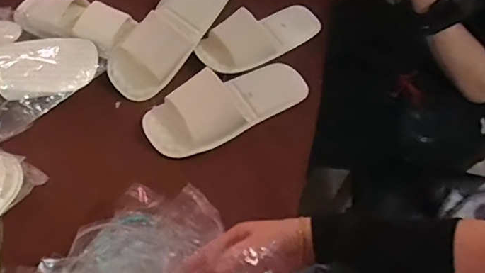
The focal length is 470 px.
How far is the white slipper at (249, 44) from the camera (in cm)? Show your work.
Opposite edges: (202, 62), (307, 8)
Physical span parallel to the image plane ~ 20.7 cm
Span in pixels = sqrt((307 - 202)**2 + (62 - 8)**2) = 118 px
Depth = focal length * physical span / span in pixels = 470 * 20.7 / 118 = 82.4 cm
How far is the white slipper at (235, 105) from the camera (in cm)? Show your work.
Opposite edges: (148, 142), (290, 66)
Physical span parallel to the image plane ~ 25.4 cm
Span in pixels = sqrt((290 - 148)**2 + (142 - 66)**2) = 161 px
Depth = focal length * physical span / span in pixels = 470 * 25.4 / 161 = 74.1 cm
